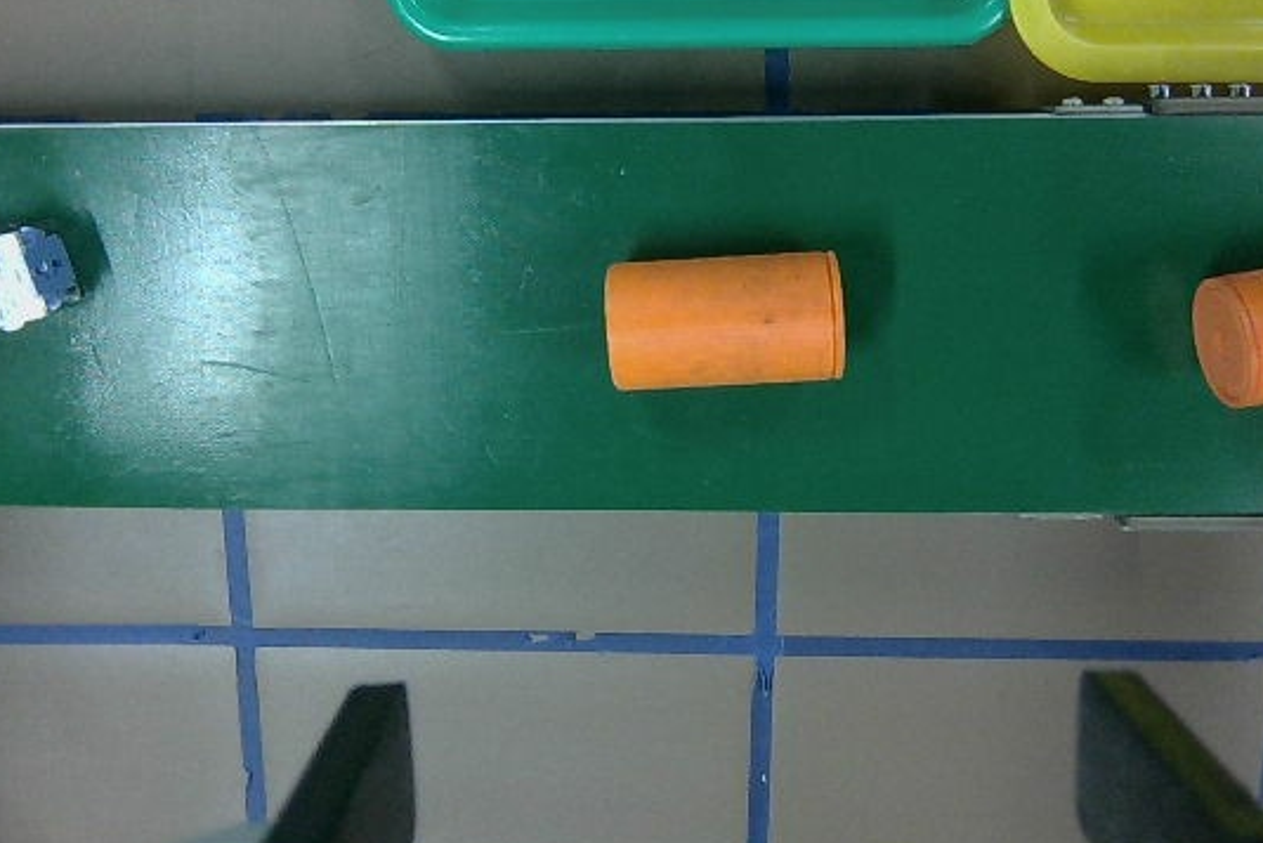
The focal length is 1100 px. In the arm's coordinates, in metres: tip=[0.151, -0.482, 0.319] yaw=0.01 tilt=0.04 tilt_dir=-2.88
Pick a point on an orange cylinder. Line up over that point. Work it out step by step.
Orange cylinder: at (733, 319)
Spot straight below the gripper: (720, 389)
Offset right in the picture ≈ 0.004 m
Offset up in the picture ≈ 0.027 m
Picture right, in the arm's axes = (cos(yaw), sin(yaw)) = (cos(0.01), sin(0.01)) = (1.000, 0.010)
Picture up, in the arm's axes = (-sin(yaw), cos(yaw)) = (-0.010, 1.000)
Move = offset right × picture right + offset up × picture up = 0.004 × (1.000, 0.010) + 0.027 × (-0.010, 1.000) = (0.004, 0.027) m
New position = tip + move = (0.151, -0.482) + (0.004, 0.027) = (0.155, -0.455) m
Length of the move = √(0.004² + 0.027²) = 0.027 m
Lined up before moving (within 0.02 m)? 0.027 ≥ 0.02, so no
